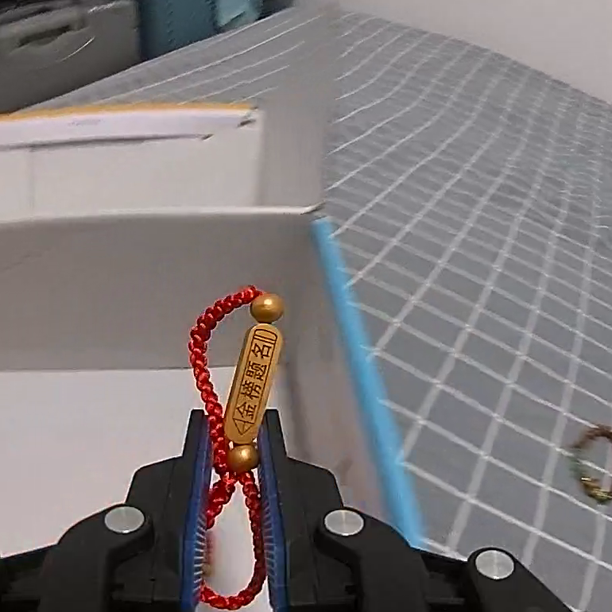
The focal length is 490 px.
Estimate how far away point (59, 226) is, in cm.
22.7
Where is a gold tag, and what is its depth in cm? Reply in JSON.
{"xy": [258, 357], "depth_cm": 11.6}
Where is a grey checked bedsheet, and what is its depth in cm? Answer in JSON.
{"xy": [554, 264], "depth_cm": 44.7}
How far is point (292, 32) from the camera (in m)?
0.961
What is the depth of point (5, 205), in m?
0.431
